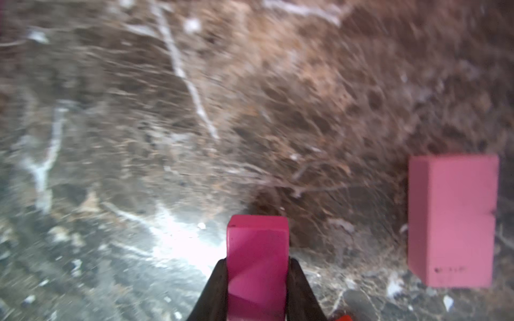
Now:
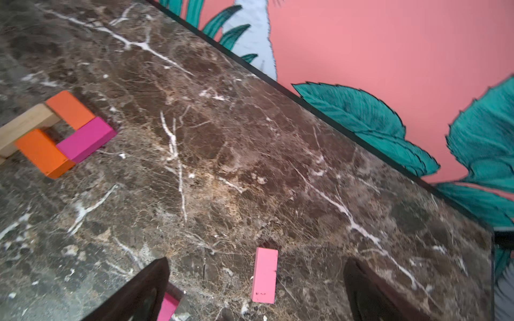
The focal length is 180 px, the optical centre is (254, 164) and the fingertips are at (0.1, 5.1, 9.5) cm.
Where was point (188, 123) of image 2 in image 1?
out of view
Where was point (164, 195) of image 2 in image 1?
[153, 98]
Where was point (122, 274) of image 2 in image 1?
[145, 258]
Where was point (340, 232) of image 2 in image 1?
out of view
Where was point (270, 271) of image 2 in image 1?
[476, 216]
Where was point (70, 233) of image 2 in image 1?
[43, 209]
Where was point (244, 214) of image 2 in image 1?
[358, 85]
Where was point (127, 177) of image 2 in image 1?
[68, 82]
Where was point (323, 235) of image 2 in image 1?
out of view
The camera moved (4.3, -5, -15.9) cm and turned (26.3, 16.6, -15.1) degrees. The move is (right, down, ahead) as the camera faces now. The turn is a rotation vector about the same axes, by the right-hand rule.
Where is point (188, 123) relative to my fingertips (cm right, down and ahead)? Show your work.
Match in image 1: out of view, so can't triangulate
Estimated depth ≈ 29.8 cm
Right of the camera ≈ -10.9 cm
Down from the camera ≈ -6.4 cm
From the fingertips = (right, down, depth) − fingertips = (-10.9, -6.4, 29.8) − (0.1, 5.1, 9.5) = (-11.0, -11.5, 20.3) cm
Between the fingers? no
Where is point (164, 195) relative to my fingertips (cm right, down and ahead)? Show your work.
Match in image 1: (153, 98)
Lens distortion: small
Corrected for the turn = (153, 98) rotated by (-26.3, -16.6, 15.1) degrees = (99, 145)
Shift in x = 99 − 164 = -65 px
Pixels from centre = 99 − 254 = -155 px
Depth = (focal length × move right − pixels from centre × move ahead) ÷ shift = (180 × 4.3 − (-155) × (-15.9)) ÷ (-65) = (774 − 2464.5) ÷ (-65) = -1690.5 ÷ (-65) = 26.0 cm
Right of the camera ≈ -13.0 cm
Down from the camera ≈ 4.1 cm
From the fingertips = (right, down, depth) − fingertips = (-13.0, 4.1, 26.0) − (0.1, 5.1, 9.5) = (-13.1, -1.0, 16.5) cm
Between the fingers? no
